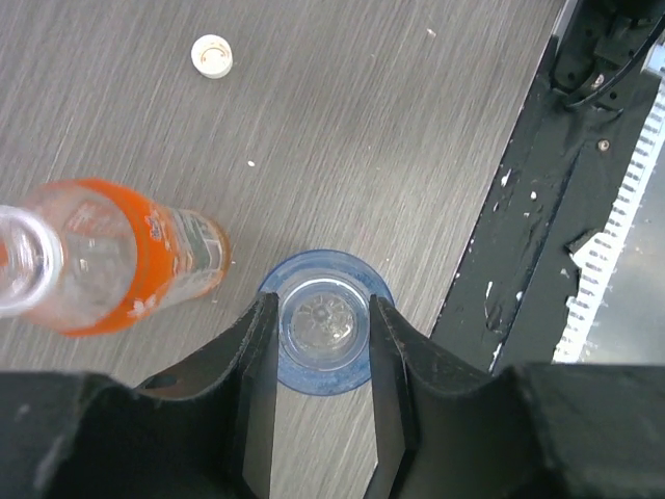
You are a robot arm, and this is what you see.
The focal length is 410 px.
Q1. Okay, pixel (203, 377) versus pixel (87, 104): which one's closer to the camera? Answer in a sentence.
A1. I'd say pixel (203, 377).

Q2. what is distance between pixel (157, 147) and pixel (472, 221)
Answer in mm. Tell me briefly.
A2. Looks like 263mm.

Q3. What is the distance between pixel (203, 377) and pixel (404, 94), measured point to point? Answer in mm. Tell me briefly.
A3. Estimated: 315mm.

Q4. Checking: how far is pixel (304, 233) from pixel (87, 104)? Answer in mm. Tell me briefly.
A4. Around 199mm, point to point.

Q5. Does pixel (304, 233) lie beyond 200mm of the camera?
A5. yes

